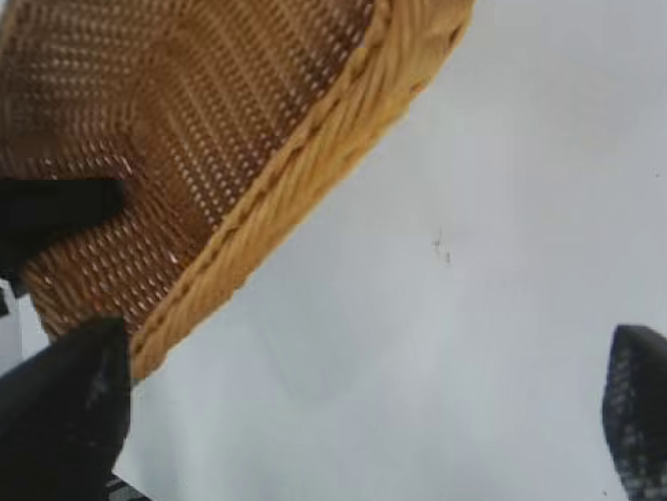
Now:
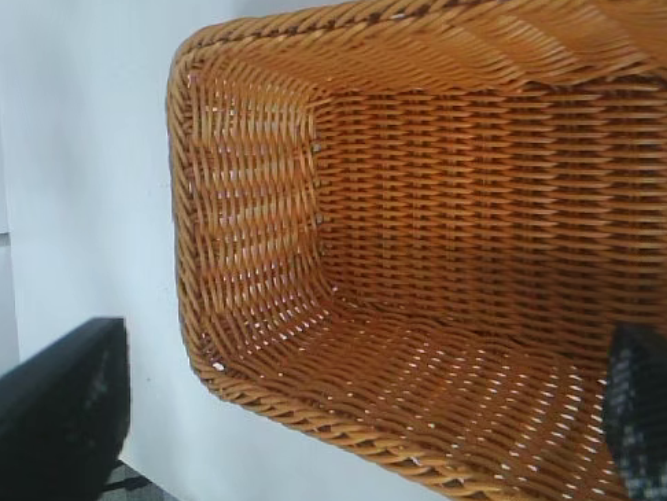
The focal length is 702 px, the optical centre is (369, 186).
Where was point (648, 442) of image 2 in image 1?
on the gripper
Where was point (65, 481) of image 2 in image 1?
on the gripper
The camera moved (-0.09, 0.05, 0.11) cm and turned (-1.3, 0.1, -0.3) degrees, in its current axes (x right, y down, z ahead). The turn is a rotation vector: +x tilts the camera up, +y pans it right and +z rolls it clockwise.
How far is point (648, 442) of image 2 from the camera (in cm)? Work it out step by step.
Same point in image 1: it moves with the camera, so can't triangulate
Depth ≈ 10.7 cm
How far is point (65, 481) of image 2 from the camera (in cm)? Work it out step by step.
Same point in image 1: it moves with the camera, so can't triangulate
Depth ≈ 9.8 cm
